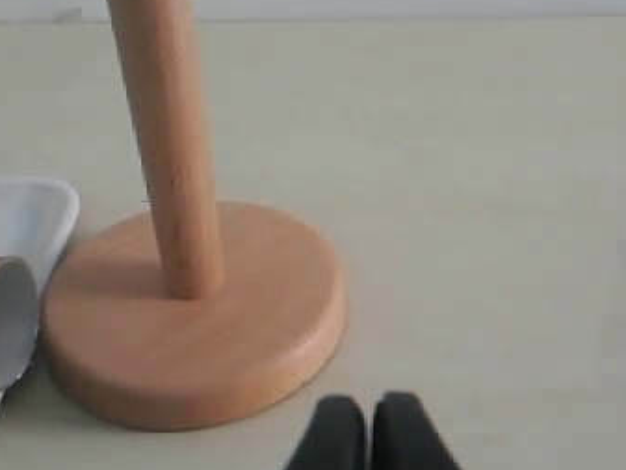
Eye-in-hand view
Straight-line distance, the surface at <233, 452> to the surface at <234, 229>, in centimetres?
Close to 12 cm.
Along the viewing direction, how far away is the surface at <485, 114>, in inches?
Roughly 21 in.
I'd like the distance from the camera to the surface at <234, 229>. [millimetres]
About 425 mm from the camera.
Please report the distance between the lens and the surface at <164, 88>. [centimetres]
That's 32 cm.
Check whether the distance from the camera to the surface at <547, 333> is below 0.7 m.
yes
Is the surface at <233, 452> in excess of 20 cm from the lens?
yes
